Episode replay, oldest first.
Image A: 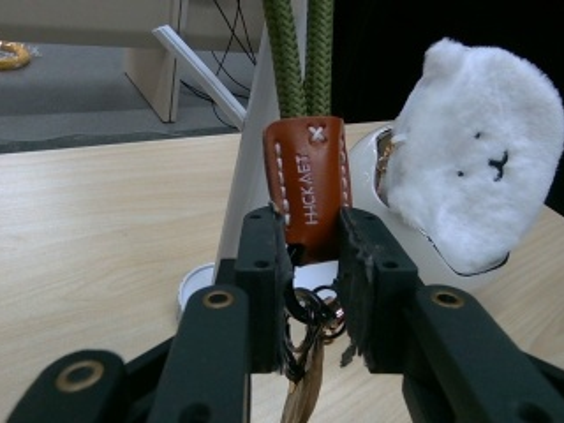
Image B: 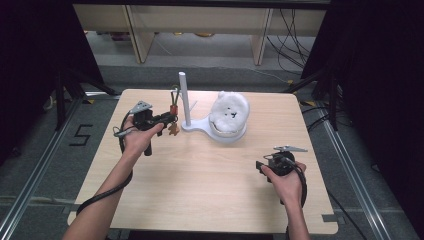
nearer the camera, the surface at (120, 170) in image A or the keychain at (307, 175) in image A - The keychain at (307, 175) in image A
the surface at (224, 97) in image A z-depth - 164 millimeters
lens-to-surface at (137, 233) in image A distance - 288 millimeters
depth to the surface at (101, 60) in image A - 2028 millimeters
